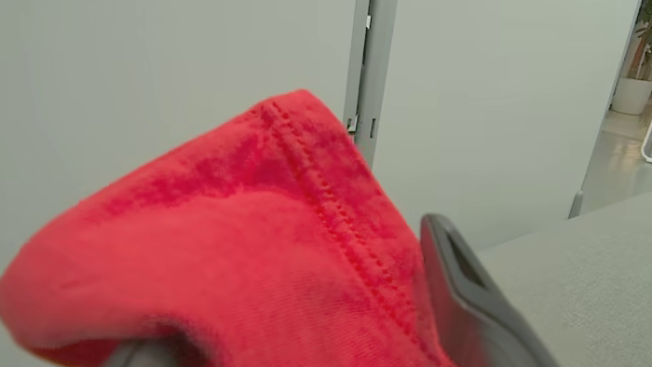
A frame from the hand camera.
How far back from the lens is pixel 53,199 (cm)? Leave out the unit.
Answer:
50.6
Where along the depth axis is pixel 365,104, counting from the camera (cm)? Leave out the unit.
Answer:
77.4
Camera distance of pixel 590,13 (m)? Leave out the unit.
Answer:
1.118
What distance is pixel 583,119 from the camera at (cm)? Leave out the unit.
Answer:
128.1
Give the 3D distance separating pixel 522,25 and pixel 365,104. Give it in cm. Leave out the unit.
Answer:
43.9
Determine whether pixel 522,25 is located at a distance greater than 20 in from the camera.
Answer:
Yep
